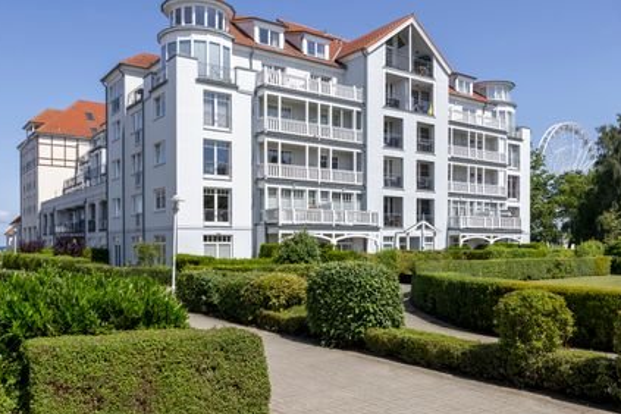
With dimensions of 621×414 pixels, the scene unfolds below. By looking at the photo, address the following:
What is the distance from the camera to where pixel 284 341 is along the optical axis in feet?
40.5

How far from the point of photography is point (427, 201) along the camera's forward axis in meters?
42.9

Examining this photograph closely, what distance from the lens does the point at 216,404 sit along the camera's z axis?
5.64 metres

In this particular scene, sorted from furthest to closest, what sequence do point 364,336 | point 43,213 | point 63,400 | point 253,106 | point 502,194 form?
point 43,213 > point 502,194 > point 253,106 > point 364,336 > point 63,400

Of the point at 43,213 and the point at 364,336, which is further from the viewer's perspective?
the point at 43,213

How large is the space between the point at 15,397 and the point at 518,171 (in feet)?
178

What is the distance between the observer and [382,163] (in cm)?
3990

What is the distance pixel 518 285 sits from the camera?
13.4m

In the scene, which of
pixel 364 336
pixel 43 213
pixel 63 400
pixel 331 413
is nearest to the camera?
pixel 63 400

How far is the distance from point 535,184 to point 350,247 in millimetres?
36258

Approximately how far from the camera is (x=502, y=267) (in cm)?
2529

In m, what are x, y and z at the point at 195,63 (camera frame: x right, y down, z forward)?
(-6.62, -8.26, 32.78)

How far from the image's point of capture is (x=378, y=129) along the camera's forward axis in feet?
129

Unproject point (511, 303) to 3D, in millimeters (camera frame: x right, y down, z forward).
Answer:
(2914, 1395, 8212)

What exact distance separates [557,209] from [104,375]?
68.5 metres

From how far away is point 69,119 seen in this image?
6451 centimetres

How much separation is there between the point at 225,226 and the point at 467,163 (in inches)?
869

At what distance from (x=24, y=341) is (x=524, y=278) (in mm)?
24832

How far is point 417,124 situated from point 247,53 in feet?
45.3

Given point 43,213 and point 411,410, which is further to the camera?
point 43,213

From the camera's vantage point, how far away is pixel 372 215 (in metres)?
37.9

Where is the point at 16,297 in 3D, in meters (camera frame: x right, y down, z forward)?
(-3.15, 0.97, 5.99)

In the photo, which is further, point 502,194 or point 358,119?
point 502,194
